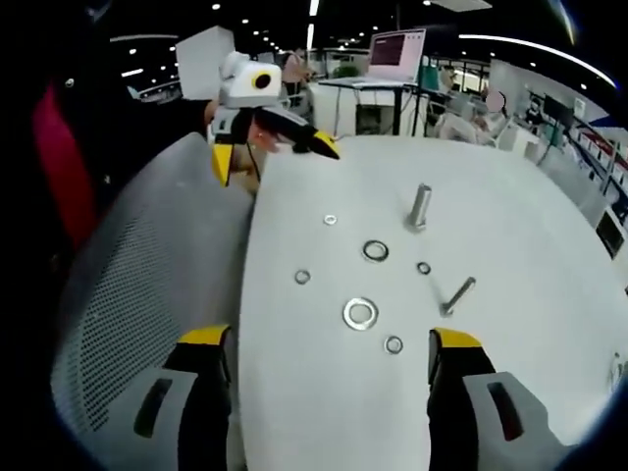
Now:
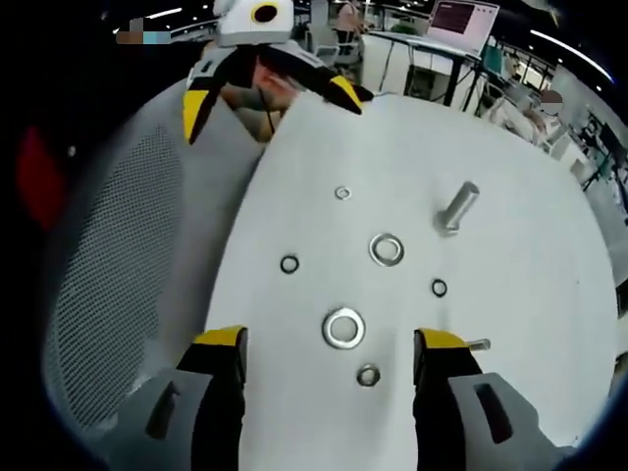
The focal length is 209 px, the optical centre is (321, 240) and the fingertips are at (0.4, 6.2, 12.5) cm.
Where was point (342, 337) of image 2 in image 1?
[360, 320]
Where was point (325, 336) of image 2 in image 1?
[346, 321]
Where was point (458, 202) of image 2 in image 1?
[419, 202]
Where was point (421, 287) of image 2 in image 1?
[409, 271]
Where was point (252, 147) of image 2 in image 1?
[246, 196]
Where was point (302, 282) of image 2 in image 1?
[315, 288]
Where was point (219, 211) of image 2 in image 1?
[230, 248]
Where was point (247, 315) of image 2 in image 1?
[276, 321]
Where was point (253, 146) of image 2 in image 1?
[247, 196]
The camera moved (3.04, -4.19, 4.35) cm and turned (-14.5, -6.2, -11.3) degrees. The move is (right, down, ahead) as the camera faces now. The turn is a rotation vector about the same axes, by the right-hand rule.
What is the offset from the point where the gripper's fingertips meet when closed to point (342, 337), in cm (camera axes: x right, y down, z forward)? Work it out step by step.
Match in image 1: (360, 320)
Lens distortion: small
With the camera's turn undone = (360, 320) rotated by (14.5, 6.2, 11.3) degrees = (370, 273)
Shift in y = 273 − 337 = -64 px
Pixels from centre = 273 − 240 = 33 px
Depth = (focal length × move down − pixels from centre × move ahead) ÷ shift = (209 × (-4.19) − 33 × 4.35) ÷ (-64) = (-875.71 − 143.55) ÷ (-64) = -1019.26 ÷ (-64) = 15.9 cm
Right of the camera ≈ 1.7 cm
Down from the camera ≈ 8.1 cm
Offset = (right, down, depth) − fingertips = (1.7, 8.1, 15.9) − (0.4, 6.2, 12.5) = (1.3, 1.9, 3.4) cm
Between the fingers? no
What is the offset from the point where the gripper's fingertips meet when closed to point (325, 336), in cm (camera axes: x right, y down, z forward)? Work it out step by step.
Match in image 1: (346, 321)
Lens distortion: small
With the camera's turn undone = (346, 321) rotated by (14.5, 6.2, 11.3) degrees = (356, 271)
Shift in y = 271 − 336 = -65 px
Pixels from centre = 271 − 240 = 31 px
Depth = (focal length × move down − pixels from centre × move ahead) ÷ shift = (209 × (-4.19) − 31 × 4.35) ÷ (-65) = (-875.71 − 134.85) ÷ (-65) = -1010.56 ÷ (-65) = 15.5 cm
Right of the camera ≈ 0.3 cm
Down from the camera ≈ 7.7 cm
Offset = (right, down, depth) − fingertips = (0.3, 7.7, 15.5) − (0.4, 6.2, 12.5) = (-0.1, 1.5, 3.0) cm
Between the fingers? no
